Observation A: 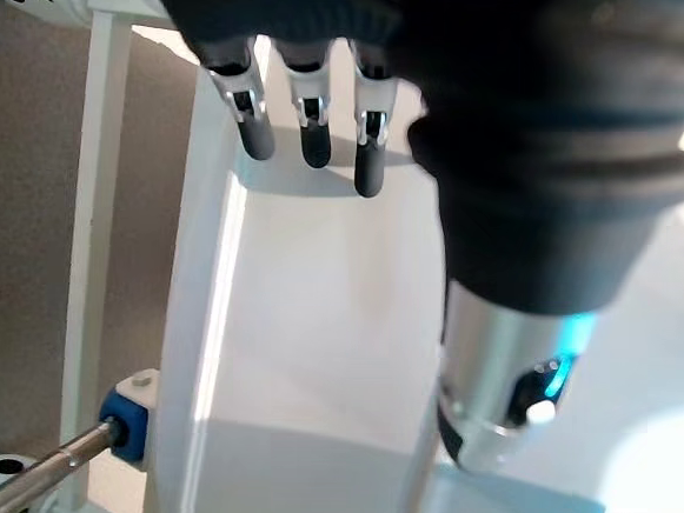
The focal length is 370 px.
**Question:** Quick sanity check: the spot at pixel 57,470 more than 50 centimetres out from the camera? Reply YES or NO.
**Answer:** NO

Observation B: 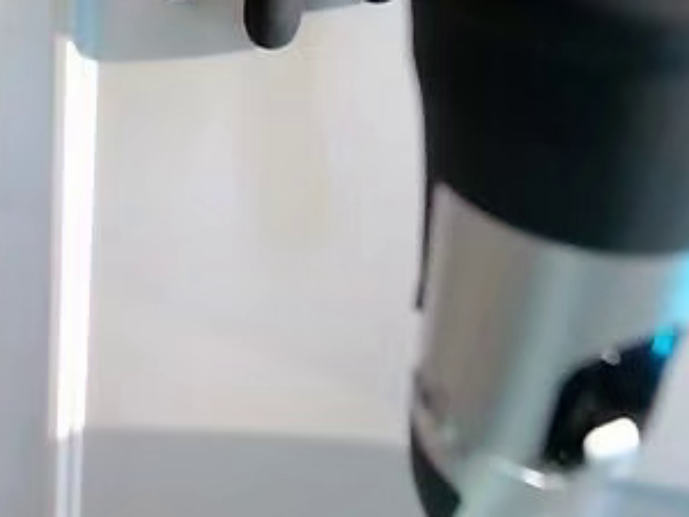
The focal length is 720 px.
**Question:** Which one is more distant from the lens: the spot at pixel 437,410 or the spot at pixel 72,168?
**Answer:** The more distant is the spot at pixel 72,168.

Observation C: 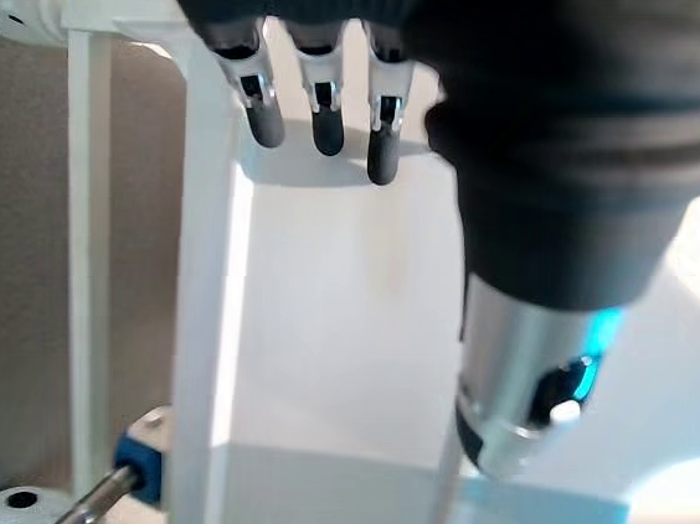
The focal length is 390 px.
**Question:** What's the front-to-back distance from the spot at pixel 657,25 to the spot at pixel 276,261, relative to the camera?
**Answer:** 14.2 centimetres behind.

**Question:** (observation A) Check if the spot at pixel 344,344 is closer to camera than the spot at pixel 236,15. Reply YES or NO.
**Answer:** NO

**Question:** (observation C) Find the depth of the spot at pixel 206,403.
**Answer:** Roughly 20.1 centimetres.

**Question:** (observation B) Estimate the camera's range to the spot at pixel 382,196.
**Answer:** The spot at pixel 382,196 sits about 17.4 centimetres away.

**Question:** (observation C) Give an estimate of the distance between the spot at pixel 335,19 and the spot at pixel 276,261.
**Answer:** approx 12.5 centimetres

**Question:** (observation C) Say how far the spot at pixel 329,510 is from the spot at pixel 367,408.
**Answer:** 5.8 centimetres or so.

